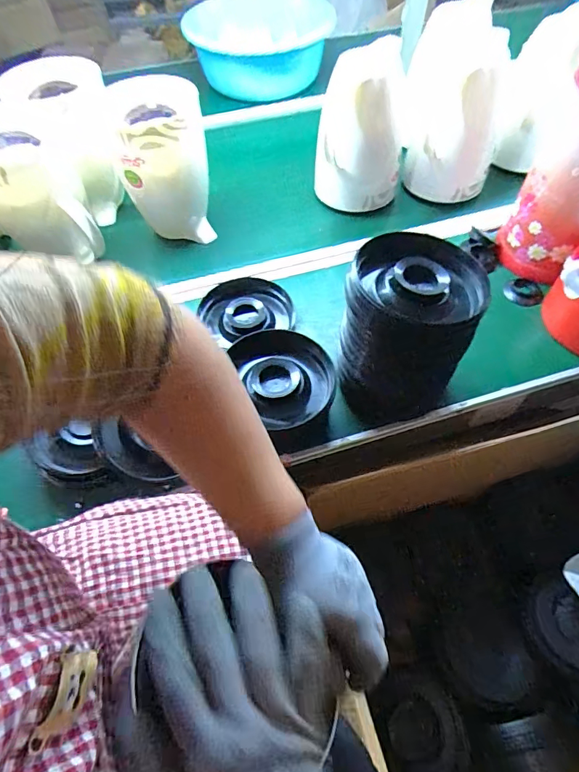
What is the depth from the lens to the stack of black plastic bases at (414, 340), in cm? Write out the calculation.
Edges: (405, 232), (405, 421)
Physical size across the line of sight ≈ 24.2 cm
Size in pixels = 421 - 232 = 189 px
Focal length ≈ 450 px
Distance from the camera = focal length × physical size / size in pixels = 450 × 24.2 / 189 = 57.6 cm
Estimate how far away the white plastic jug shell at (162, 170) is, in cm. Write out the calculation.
Edges: (151, 74), (177, 240)
Physical size across the line of sight ≈ 29.2 cm
Size in pixels = √((177 - 151)² + (240 - 74)²) = 168 px
Distance from the camera = focal length × physical size / size in pixels = 450 × 29.2 / 168 = 78.2 cm
